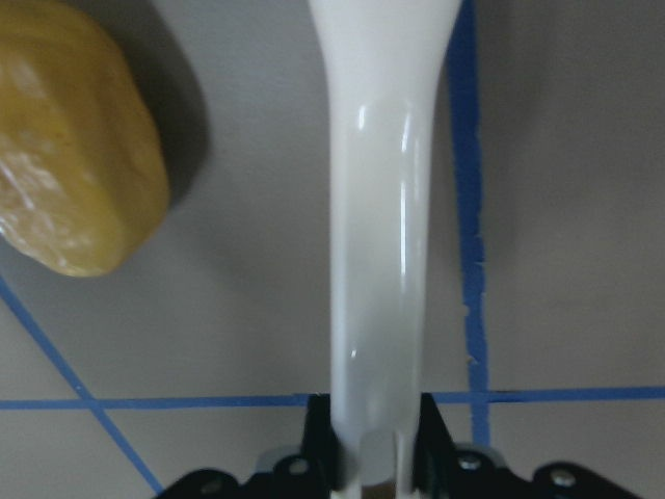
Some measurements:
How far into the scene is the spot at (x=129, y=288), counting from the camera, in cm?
23.8 centimetres
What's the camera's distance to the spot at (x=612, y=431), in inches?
10.2 inches
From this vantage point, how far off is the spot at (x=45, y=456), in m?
0.362 metres
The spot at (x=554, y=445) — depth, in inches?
10.7 inches
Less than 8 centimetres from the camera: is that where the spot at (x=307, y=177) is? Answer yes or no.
no
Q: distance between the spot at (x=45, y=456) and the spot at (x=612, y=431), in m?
0.390 metres
